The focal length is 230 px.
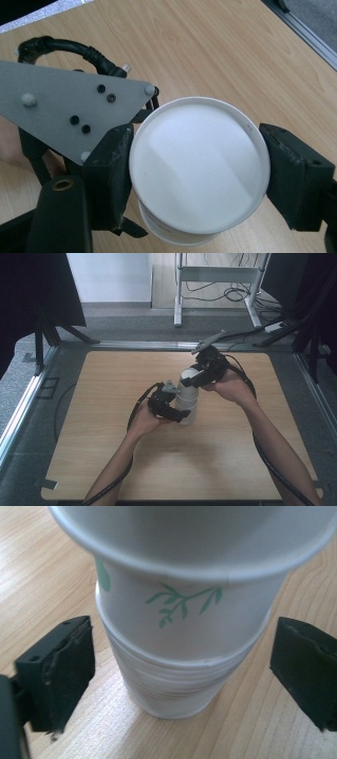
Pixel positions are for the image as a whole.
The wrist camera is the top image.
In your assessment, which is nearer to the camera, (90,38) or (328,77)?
(328,77)

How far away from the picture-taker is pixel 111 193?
69 mm

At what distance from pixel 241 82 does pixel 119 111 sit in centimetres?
28.0

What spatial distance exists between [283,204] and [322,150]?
288 mm

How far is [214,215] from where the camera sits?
0.08 meters

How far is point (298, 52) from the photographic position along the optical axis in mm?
380

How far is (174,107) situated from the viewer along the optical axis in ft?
0.31

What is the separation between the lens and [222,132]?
90 mm

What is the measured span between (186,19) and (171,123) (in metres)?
0.38

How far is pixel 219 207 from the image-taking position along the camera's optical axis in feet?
0.26

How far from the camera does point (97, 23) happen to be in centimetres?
42.3

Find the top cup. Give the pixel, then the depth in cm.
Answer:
[200,158], 8.6 cm

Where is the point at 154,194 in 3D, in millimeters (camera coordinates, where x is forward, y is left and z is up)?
(80, 5, -24)

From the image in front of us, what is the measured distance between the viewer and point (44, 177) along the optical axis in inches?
6.16

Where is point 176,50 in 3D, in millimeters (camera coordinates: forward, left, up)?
(391, -14, 131)

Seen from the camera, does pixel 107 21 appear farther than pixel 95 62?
Yes

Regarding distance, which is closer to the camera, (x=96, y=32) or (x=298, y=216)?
(x=298, y=216)
